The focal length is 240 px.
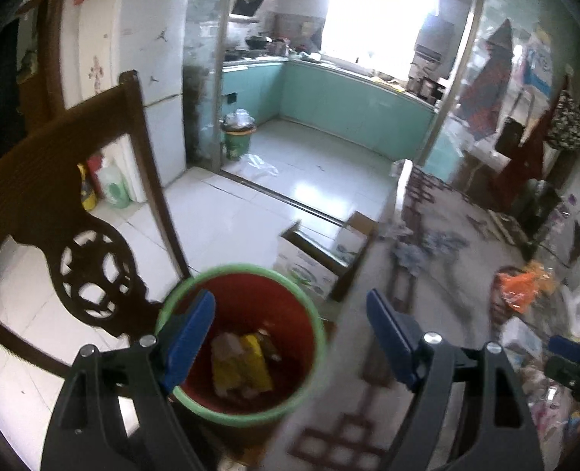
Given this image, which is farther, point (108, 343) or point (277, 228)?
point (277, 228)

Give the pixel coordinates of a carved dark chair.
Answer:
[64,219]

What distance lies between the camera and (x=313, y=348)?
0.32 meters

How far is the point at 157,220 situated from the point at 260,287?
9.48 inches

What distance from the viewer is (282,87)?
229.3cm

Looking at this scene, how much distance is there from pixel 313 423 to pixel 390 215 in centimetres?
38.1

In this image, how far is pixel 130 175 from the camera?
114.8 cm

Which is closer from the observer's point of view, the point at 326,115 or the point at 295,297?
the point at 295,297

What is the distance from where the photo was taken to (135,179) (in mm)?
1198

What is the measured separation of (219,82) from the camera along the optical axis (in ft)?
3.87

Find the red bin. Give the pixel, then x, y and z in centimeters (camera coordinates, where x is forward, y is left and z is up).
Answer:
(242, 349), at (41.9, 9.5, -22.6)

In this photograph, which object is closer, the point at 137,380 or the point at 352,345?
the point at 137,380

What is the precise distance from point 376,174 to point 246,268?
200.6cm

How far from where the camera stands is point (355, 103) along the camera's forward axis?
7.032 ft

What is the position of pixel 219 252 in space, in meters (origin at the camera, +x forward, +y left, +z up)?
(1.201, 0.369, -0.091)

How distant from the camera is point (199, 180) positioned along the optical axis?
1561 millimetres

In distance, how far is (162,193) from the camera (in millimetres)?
376

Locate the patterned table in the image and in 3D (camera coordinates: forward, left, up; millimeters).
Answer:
(370,372), at (218, -88, -153)

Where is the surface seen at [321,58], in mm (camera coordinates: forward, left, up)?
(2208, -377, 2117)

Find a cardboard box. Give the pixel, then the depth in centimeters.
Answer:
[312, 265], 104.5 centimeters

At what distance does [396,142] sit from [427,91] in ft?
2.42
